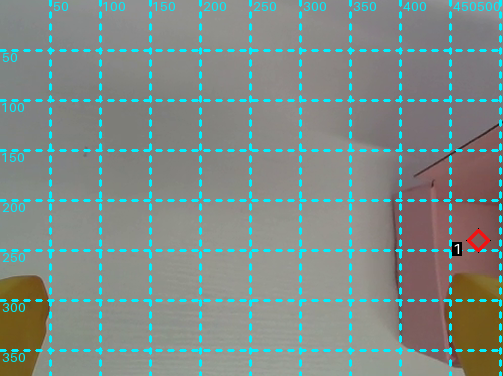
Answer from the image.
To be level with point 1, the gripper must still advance 17.0cm.
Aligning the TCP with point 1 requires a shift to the right.
